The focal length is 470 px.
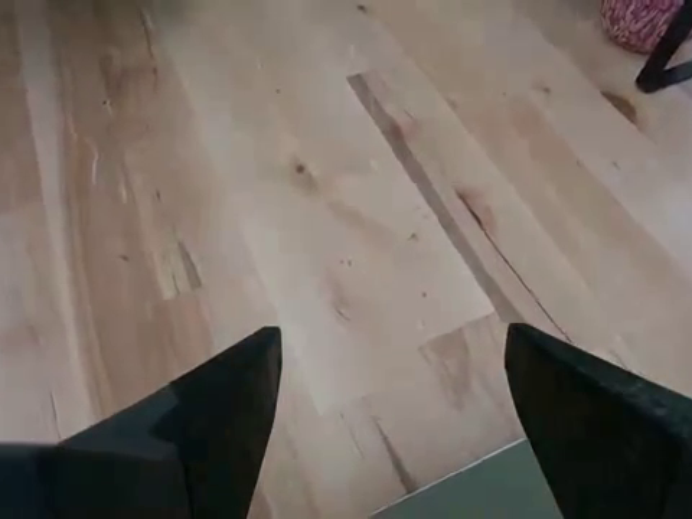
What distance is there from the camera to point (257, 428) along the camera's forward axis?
0.286 ft

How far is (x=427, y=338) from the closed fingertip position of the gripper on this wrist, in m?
0.097

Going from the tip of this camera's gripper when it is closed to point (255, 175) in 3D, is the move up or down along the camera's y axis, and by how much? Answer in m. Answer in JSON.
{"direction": "up", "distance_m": 0.064}

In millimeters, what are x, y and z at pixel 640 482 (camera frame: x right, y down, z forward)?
(41, 31, 64)

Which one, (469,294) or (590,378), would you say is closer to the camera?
(590,378)

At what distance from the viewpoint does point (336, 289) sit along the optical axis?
21.4 cm

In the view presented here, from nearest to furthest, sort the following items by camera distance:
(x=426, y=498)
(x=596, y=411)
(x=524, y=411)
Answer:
(x=596, y=411)
(x=524, y=411)
(x=426, y=498)

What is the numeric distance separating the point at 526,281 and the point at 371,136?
0.374ft

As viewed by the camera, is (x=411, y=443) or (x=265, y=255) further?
(x=265, y=255)

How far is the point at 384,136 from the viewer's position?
25.9 centimetres

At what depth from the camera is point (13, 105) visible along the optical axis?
0.902 ft

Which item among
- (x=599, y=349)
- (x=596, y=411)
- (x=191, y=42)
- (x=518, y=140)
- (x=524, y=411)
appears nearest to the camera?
(x=596, y=411)

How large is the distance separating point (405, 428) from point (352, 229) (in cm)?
9.5

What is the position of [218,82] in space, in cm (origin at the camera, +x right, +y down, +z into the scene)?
(-7.7, -10.6, 28.2)

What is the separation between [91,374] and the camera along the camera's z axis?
0.196 meters

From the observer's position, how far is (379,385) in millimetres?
192

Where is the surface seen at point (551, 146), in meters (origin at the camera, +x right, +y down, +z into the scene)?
(0.112, -0.062, 0.253)

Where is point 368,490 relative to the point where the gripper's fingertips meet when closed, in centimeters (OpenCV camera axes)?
(-0.3, 6.7, 6.4)

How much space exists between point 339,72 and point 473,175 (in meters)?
0.107

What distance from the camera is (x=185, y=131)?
263 millimetres

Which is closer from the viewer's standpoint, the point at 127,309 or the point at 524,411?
the point at 524,411

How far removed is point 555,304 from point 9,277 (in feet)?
0.831

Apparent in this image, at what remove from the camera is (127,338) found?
20.4 cm

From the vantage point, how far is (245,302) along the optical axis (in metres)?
0.211

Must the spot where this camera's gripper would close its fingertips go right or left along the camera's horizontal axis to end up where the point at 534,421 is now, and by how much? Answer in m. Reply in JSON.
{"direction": "right", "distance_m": 0.026}

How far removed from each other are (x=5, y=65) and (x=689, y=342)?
0.406m

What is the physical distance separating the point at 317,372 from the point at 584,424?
0.431ft
